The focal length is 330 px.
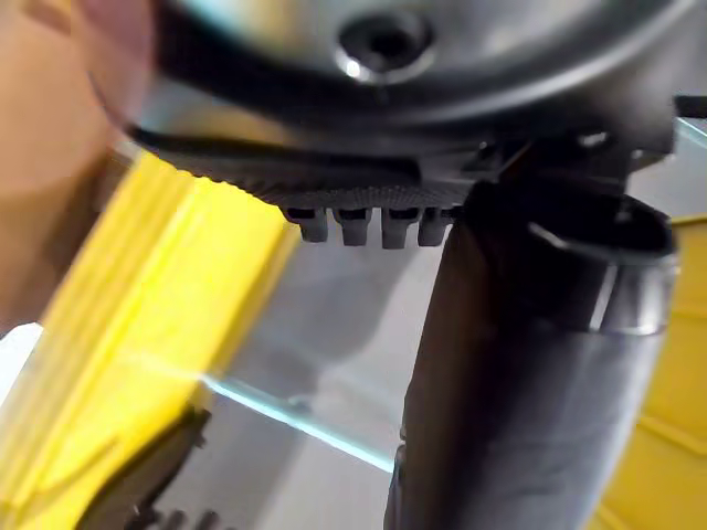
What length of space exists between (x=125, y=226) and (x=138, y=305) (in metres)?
0.055

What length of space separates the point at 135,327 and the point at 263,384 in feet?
1.585

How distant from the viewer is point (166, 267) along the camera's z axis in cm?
24.3

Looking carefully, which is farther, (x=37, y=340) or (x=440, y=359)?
(x=37, y=340)

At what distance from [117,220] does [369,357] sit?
0.557m

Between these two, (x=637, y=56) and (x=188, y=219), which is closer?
(x=637, y=56)

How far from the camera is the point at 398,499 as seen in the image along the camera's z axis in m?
0.079

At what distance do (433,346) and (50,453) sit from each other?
0.977 ft

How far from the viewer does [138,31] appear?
0.132ft

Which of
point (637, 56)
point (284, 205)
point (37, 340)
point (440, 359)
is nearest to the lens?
point (637, 56)

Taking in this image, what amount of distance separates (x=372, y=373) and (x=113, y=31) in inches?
27.85

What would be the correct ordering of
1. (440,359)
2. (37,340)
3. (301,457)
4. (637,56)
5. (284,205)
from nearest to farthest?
(637,56) < (440,359) < (284,205) < (37,340) < (301,457)

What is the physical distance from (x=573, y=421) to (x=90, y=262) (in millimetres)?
271

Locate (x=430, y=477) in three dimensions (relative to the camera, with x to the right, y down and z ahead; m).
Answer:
(0.011, 0.036, 0.062)

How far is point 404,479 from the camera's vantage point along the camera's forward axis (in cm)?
7.3

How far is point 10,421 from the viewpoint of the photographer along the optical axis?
0.214m

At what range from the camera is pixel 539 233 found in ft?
0.138

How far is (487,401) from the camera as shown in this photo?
0.163 feet

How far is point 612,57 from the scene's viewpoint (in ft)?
0.125

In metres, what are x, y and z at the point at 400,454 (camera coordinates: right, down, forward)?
(0.007, 0.039, 0.077)

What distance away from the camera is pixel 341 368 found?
0.705m

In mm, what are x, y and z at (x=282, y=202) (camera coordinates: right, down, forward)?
(-21, -20, 81)

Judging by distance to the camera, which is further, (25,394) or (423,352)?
(25,394)
